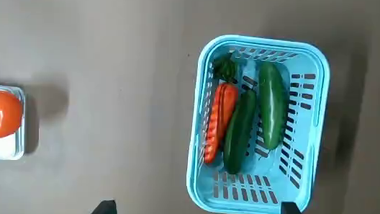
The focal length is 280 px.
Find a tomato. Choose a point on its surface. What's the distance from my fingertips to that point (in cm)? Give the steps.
Where the fingertips would meet: at (200, 204), depth ≈ 15.6 cm
Tomato: at (1, 114), depth ≈ 47.6 cm
Ahead = object depth − fingertip depth = 47.6 − 15.6 = 32.0 cm
Right of the fingertips ≈ -36.1 cm
Down from the fingertips ≈ -4.0 cm
Distance = √(ahead² + right² + down²) = √(32.0² + (-36.1)² + (-4.0)²) = 48.4 cm
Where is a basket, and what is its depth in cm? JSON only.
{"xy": [258, 123], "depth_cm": 57.8}
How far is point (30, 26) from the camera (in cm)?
55.0
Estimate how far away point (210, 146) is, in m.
0.56
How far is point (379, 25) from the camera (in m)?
0.56
